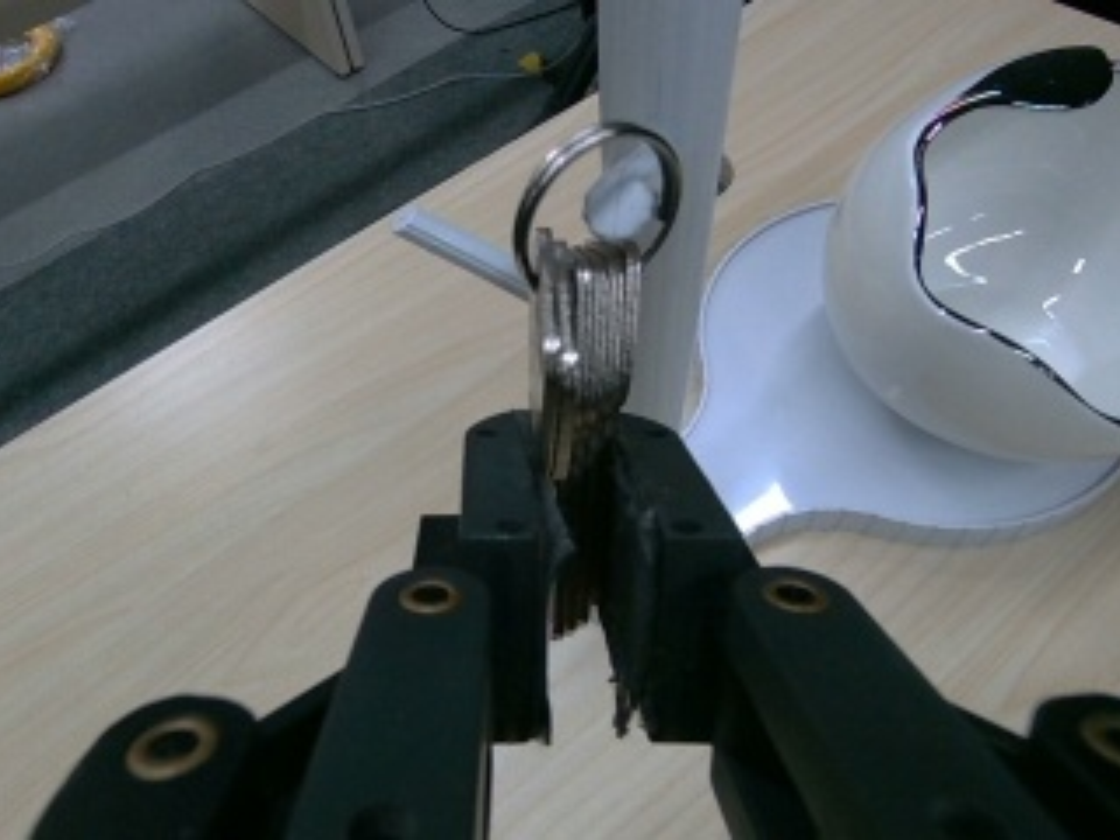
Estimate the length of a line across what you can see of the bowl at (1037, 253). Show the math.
Actual span ≈ 12.1 cm
Edges: (1034, 57), (1034, 460)
Span in the image = 460 - 57 = 403 px
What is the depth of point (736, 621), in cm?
7.2
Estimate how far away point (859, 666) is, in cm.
6.2
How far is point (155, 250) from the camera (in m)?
1.25
